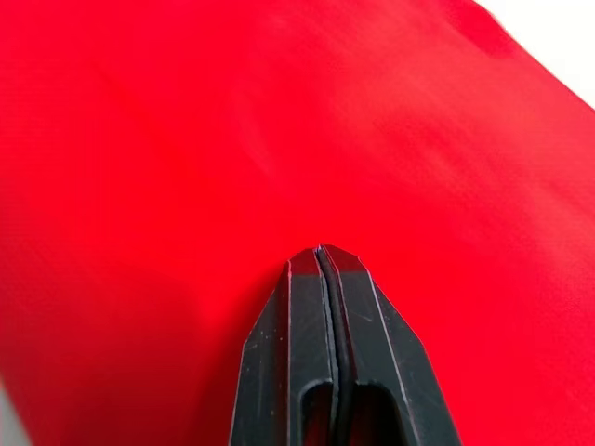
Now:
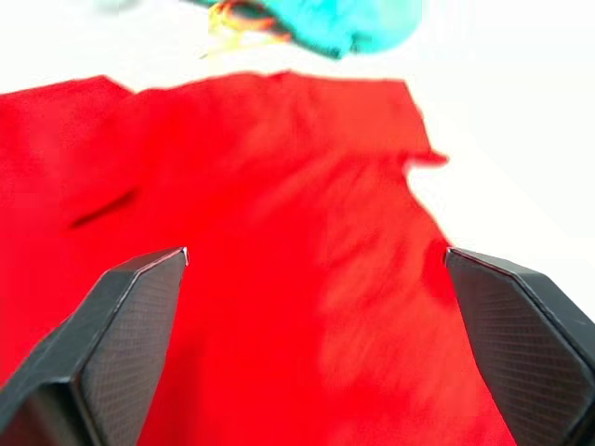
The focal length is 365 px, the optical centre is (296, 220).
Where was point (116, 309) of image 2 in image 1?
on the gripper
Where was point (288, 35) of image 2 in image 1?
out of view
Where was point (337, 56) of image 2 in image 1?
out of view
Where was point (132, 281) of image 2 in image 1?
on the gripper
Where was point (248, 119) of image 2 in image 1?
out of view
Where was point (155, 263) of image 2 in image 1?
on the gripper
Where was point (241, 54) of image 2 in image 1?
out of view
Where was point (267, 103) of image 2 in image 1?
out of view
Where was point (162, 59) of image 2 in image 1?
out of view
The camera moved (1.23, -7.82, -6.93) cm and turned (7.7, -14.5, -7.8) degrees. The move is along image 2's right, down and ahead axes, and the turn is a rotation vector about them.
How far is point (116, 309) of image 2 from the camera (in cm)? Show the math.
In image 1: it moves with the camera, so can't triangulate
Depth ≈ 6.4 cm
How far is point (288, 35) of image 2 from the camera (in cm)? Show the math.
In image 1: out of view, so can't triangulate
Depth ≈ 38.9 cm
